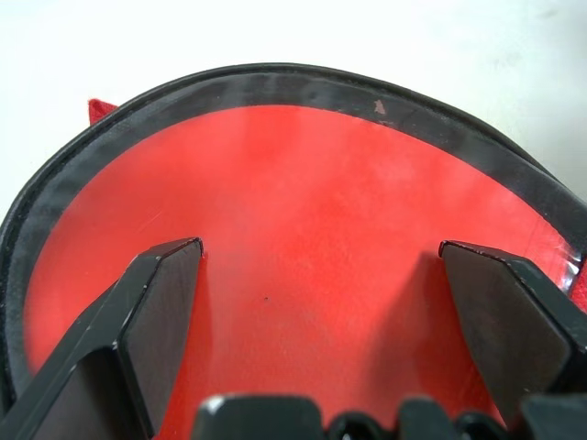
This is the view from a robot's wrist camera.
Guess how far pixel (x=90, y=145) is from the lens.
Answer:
Pixel (x=90, y=145) sits about 11.8 cm away.
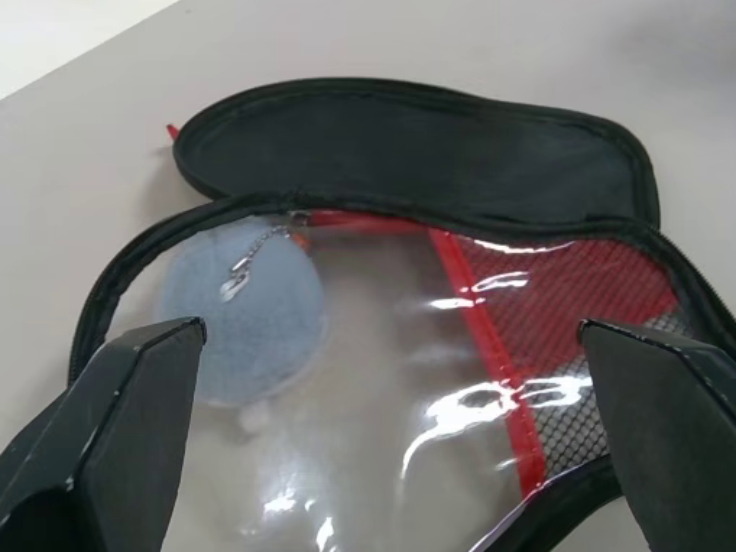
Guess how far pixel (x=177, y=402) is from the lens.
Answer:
Pixel (x=177, y=402) sits about 8.7 cm away.
